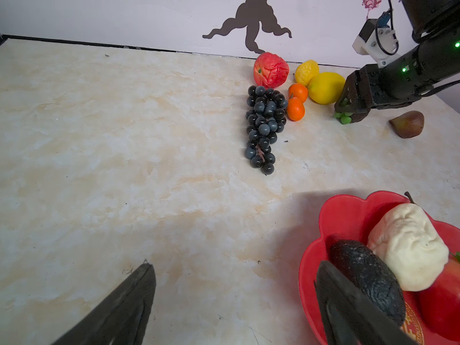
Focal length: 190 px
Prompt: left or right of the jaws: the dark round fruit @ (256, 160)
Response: right

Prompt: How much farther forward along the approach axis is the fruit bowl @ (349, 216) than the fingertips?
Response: About 12.6 cm, forward only.

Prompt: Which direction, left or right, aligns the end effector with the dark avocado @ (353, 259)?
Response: From what I can see, right.

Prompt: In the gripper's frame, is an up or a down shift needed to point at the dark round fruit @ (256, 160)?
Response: Shift down.

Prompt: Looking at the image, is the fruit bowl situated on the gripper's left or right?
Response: Easy: right.

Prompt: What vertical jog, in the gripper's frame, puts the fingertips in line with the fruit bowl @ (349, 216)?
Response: For the arm to point straight at the fruit bowl @ (349, 216), its up/down shift in gripper coordinates is 7.5 cm down.

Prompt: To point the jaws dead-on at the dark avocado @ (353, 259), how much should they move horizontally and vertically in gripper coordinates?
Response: It's 12.3 cm to the right and 8.0 cm down.

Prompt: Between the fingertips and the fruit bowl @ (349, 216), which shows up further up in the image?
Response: The fruit bowl @ (349, 216) is further up in the image.

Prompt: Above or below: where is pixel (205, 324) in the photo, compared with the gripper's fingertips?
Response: Pixel (205, 324) appears below the gripper's fingertips in the photo.

